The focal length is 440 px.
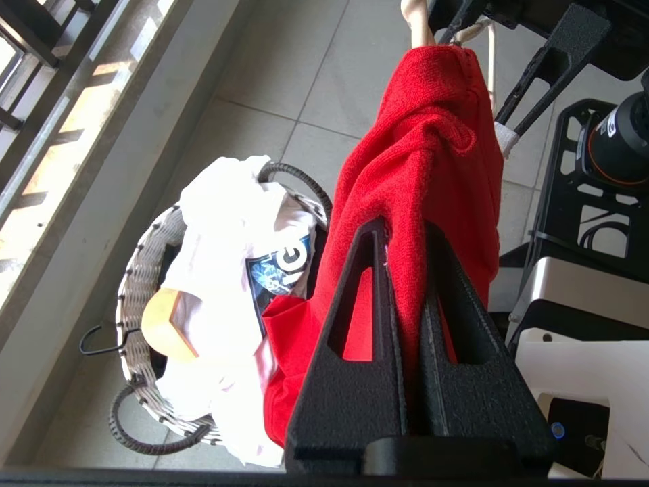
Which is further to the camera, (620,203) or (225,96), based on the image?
(225,96)

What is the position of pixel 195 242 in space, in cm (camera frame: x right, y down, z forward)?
(-19.5, -0.1, 68.8)

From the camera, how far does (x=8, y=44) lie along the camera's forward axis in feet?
2.72

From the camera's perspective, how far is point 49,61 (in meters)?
0.82

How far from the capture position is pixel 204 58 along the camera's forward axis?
1.12 m

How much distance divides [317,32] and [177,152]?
0.51 m

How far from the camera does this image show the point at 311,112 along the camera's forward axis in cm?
115.9

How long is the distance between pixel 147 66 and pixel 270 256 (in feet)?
1.72

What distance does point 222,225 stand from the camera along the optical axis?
0.69m

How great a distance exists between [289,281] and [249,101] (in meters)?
0.70

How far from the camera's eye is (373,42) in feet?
3.93

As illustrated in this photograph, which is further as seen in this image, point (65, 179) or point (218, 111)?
point (218, 111)

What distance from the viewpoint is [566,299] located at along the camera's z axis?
47.5 centimetres

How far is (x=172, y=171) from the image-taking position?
1.14 m

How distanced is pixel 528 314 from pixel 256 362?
0.37 metres

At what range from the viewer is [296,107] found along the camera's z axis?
1.17 metres

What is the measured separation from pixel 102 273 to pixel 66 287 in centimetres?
10.1

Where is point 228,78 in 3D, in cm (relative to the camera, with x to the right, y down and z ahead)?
(-25.7, -44.5, 121.0)

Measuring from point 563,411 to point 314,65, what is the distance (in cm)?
103.5

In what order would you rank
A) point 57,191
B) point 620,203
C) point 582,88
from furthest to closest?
point 582,88 → point 57,191 → point 620,203

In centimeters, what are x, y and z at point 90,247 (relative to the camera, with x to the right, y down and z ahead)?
(-47.8, 0.9, 93.8)

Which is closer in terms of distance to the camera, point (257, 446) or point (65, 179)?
point (257, 446)

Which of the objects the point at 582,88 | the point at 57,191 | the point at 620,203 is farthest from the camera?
the point at 582,88
